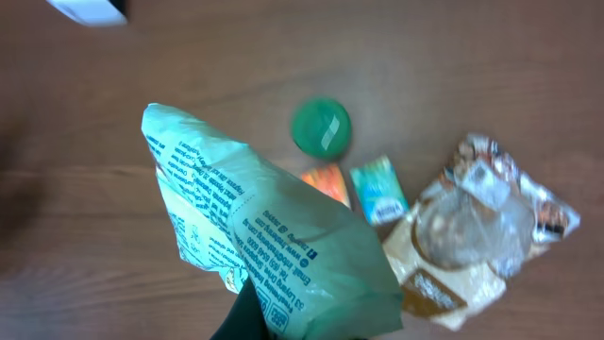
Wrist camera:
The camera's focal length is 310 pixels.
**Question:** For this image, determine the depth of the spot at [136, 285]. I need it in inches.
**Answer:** 18.6

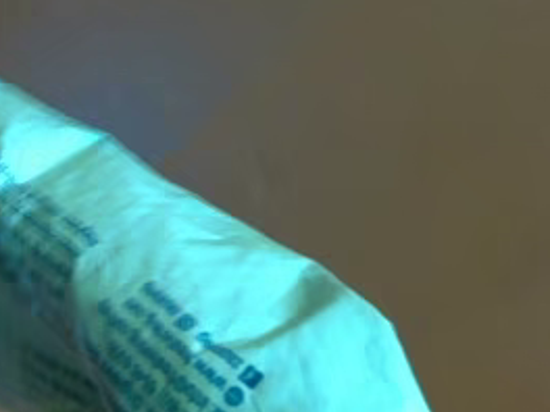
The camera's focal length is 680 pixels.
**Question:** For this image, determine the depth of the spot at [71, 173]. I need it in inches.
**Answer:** 3.5

